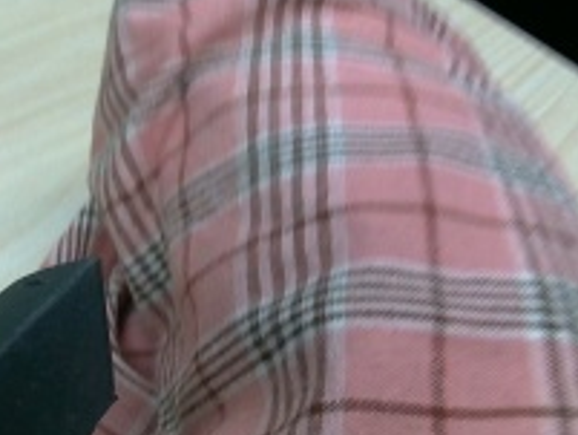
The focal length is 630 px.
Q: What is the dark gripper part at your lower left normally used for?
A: It is used for grasping and holding objects.
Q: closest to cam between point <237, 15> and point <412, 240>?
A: Point <412, 240>, by the look of it.
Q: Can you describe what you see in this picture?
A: A rumpled pink plaid cloth with dark and white stripes lies on a pale, wood-like surface, with a dark gripper part at the lower left.
